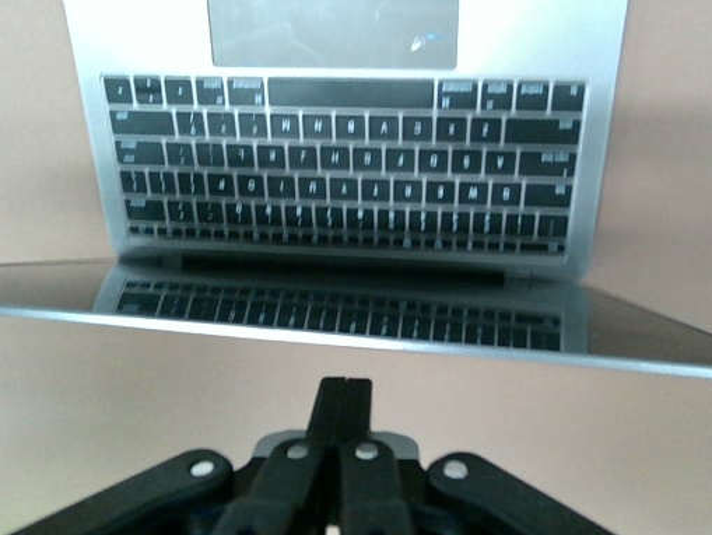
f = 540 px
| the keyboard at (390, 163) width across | 3.9 in |
